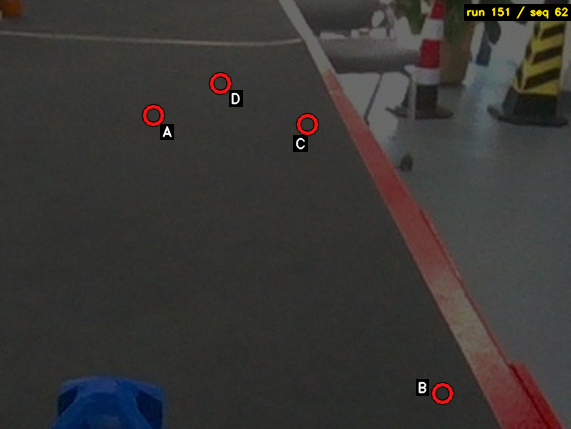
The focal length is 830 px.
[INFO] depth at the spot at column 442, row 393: 52.1 cm
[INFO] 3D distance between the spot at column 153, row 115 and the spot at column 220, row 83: 18.7 cm
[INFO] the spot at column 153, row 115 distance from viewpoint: 102.6 cm
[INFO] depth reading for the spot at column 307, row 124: 105.2 cm
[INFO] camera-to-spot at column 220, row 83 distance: 118.8 cm
